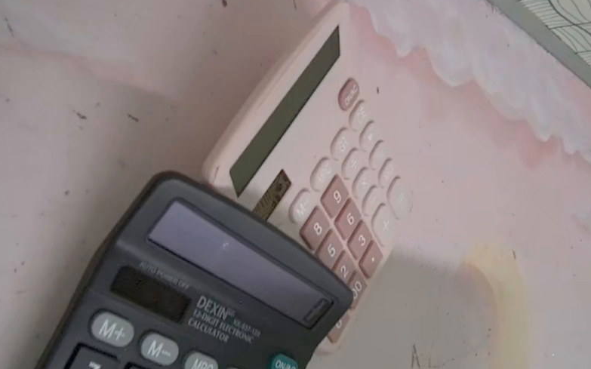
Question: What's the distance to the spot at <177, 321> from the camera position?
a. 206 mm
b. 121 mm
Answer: a

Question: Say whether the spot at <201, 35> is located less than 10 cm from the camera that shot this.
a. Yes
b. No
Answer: b

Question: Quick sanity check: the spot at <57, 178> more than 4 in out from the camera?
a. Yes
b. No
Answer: a

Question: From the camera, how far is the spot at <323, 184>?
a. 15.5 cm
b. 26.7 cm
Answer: b

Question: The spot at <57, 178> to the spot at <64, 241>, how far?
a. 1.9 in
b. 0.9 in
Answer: b

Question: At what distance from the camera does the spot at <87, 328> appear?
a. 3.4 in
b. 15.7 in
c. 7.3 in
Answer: c

